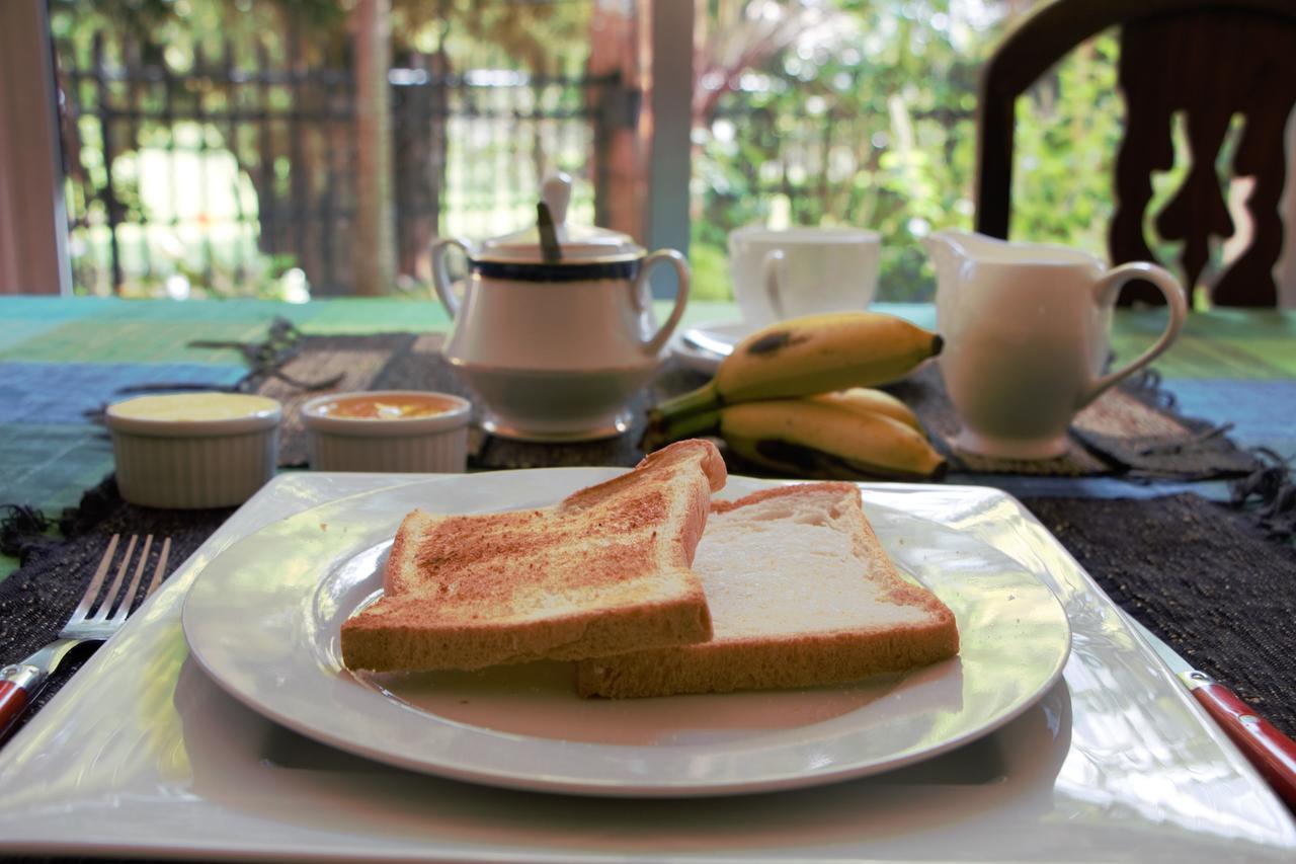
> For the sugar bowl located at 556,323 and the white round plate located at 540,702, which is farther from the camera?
the sugar bowl
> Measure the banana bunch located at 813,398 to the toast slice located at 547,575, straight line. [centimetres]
29 cm
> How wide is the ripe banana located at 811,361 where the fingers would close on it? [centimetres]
3 cm
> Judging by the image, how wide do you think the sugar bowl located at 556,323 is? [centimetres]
13 cm
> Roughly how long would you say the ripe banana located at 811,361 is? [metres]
0.13 m
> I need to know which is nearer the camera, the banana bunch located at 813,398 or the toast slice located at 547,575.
the toast slice
